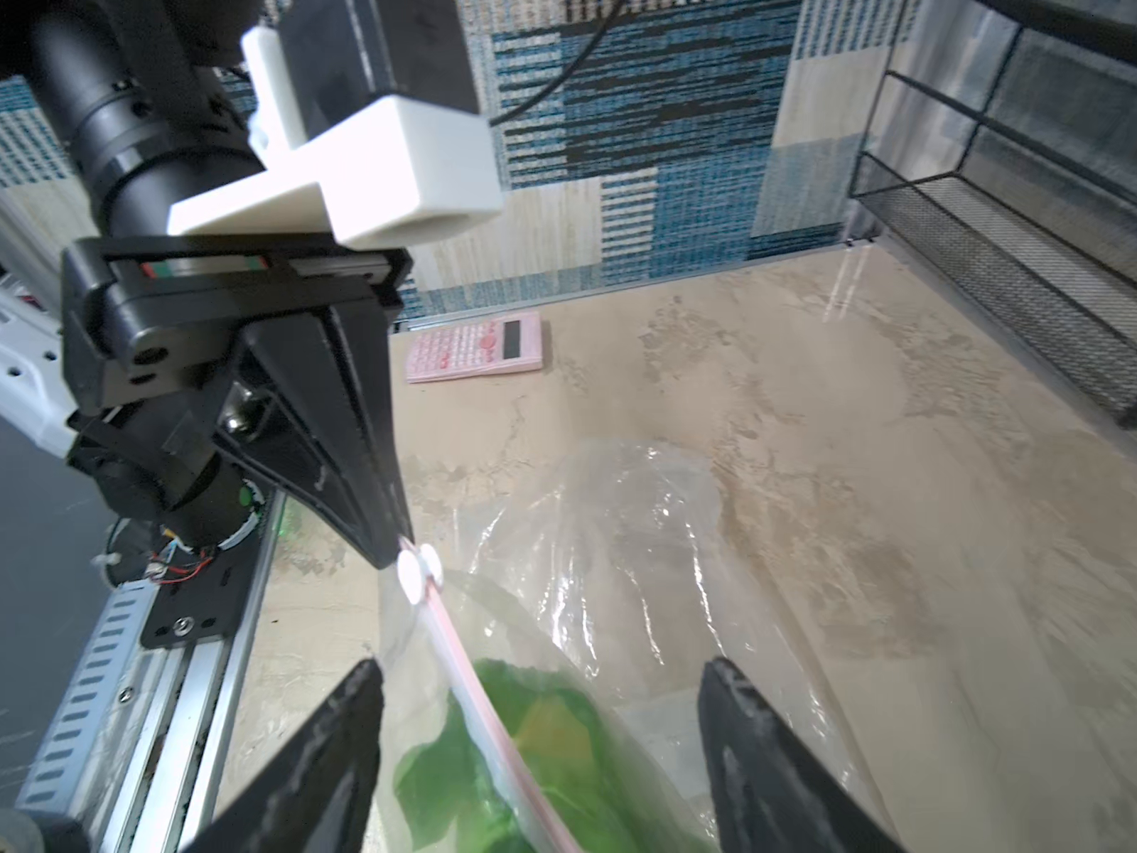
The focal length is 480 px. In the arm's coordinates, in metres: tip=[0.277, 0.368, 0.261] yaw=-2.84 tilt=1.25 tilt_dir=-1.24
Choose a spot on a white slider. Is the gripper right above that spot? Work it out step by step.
White slider: at (416, 572)
Where the gripper would land: (579, 849)
Offset right in the picture ~ -0.045 m
Offset up in the picture ~ 0.044 m
Picture right, in the arm's axes = (cos(yaw), sin(yaw)) = (cos(-2.84), sin(-2.84)) = (-0.955, -0.297)
Picture up, in the arm's axes = (-sin(yaw), cos(yaw)) = (0.297, -0.955)
Move = offset right * picture right + offset up * picture up = -0.045 * (-0.955, -0.297) + 0.044 * (0.297, -0.955) = (0.056, -0.029) m
Goal = tip + move = (0.277, 0.368) + (0.056, -0.029) = (0.333, 0.339) m
Distance to move = sqrt(0.056**2 + (-0.029)**2) = 0.063 m
Lined up (within 0.02 m)? 0.063 >= 0.02, so no
